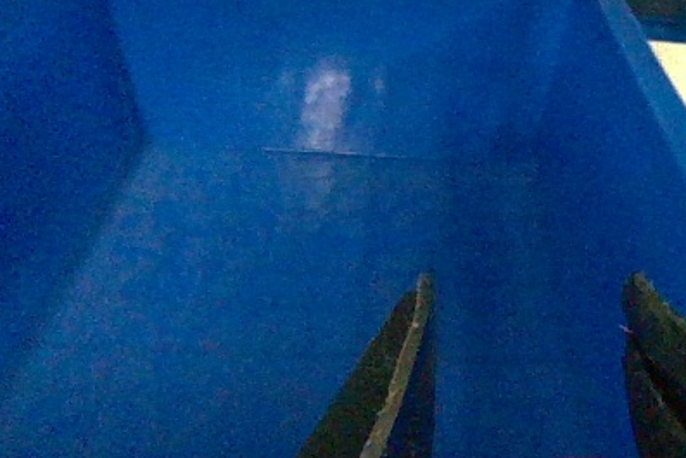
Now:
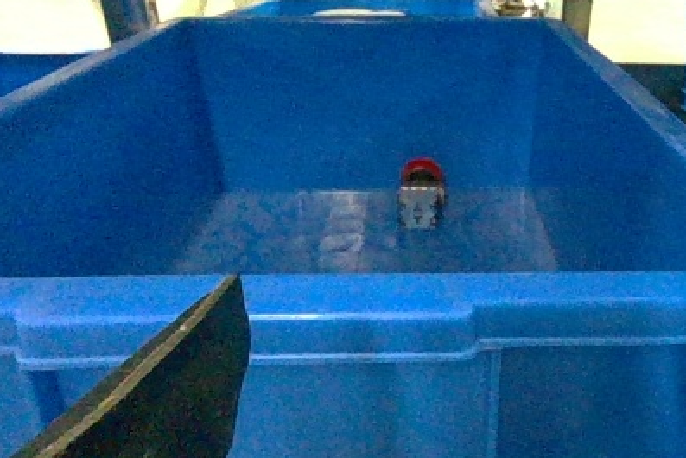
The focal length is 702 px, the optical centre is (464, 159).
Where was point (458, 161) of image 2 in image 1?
[447, 128]
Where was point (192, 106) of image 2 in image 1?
[94, 48]
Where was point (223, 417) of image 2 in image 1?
on the gripper
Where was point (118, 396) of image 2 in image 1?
on the gripper
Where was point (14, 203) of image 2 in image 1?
out of view
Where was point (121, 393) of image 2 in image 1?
on the gripper
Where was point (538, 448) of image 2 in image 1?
out of view
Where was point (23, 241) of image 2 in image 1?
out of view
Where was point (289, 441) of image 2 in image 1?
out of view
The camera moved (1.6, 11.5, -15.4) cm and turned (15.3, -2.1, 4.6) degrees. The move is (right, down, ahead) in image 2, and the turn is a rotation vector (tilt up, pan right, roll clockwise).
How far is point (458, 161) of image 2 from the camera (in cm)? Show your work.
In image 1: (447, 128)
Lens distortion: small
With the camera's turn undone = (447, 128) rotated by (-15.3, 2.1, -4.6) degrees = (478, 318)
Shift in y = 318 - 161 = 157 px
Pixels from centre = 318 - 159 = 159 px
Depth = (focal length * move down - pixels from centre * move ahead) / shift = (702 * 11.5 - 159 * (-15.4)) / 157 = (8073 - (-2448.6)) / 157 = 10521.6 / 157 = 67.0 cm
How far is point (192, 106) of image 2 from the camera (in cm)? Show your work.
In image 1: (94, 48)
Lens distortion: small
With the camera's turn undone = (94, 48) rotated by (-15.3, 2.1, -4.6) degrees = (127, 265)
Shift in y = 265 - 106 = 159 px
Pixels from centre = 265 - 159 = 106 px
Depth = (focal length * move down - pixels from centre * move ahead) / shift = (702 * 11.5 - 106 * (-15.4)) / 159 = (8073 - (-1632.4)) / 159 = 9705.4 / 159 = 61.0 cm
